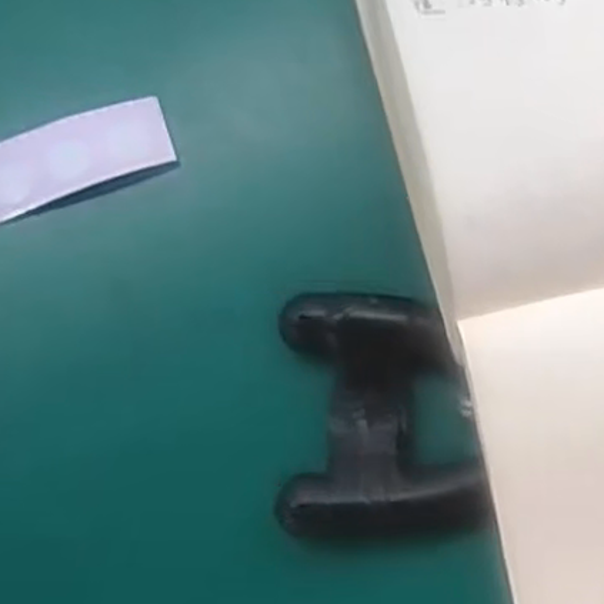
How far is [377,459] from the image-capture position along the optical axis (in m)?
0.21

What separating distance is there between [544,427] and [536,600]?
0.03 meters

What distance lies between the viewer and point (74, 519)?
0.25 metres

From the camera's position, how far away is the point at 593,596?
0.20 meters

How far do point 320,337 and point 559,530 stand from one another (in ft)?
0.21

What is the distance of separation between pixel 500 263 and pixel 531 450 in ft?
0.13

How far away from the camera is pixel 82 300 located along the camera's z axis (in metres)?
0.26

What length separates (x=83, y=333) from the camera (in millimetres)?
257

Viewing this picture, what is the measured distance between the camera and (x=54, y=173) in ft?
0.73

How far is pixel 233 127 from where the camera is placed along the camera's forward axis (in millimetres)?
256

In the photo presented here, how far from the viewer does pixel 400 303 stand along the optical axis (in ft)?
0.69

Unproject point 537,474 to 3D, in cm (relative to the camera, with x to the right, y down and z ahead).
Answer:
(4.8, 3.5, 19.5)

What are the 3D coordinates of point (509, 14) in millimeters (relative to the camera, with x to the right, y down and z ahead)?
(42, -58, 185)

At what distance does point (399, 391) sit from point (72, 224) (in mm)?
100

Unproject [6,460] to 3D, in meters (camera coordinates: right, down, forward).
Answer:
(-0.070, 0.037, 0.248)

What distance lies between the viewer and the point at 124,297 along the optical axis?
0.850 ft
